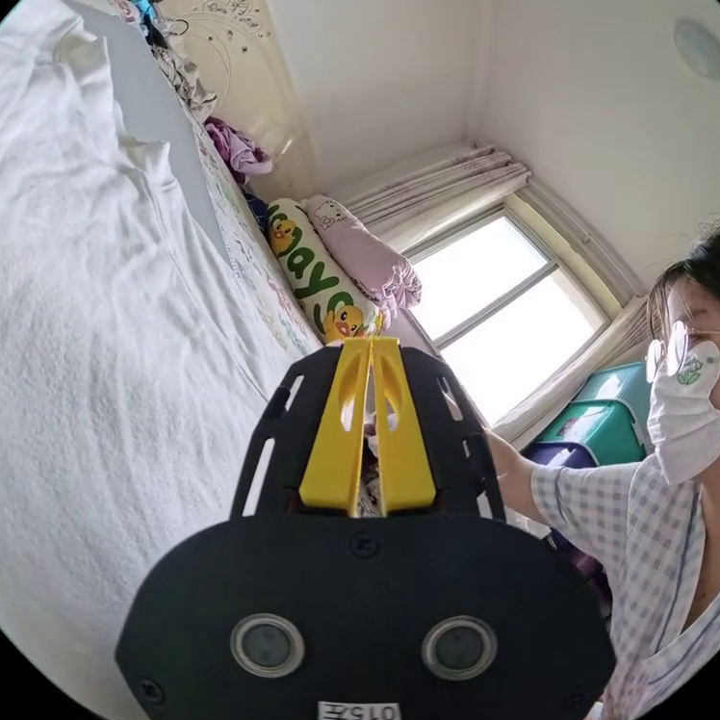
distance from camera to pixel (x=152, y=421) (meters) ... 0.10
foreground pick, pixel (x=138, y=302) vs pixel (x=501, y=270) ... pixel (x=138, y=302)
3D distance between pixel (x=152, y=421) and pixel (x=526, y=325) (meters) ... 2.57
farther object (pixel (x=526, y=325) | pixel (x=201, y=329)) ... pixel (x=526, y=325)
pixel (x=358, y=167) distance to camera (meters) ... 2.19
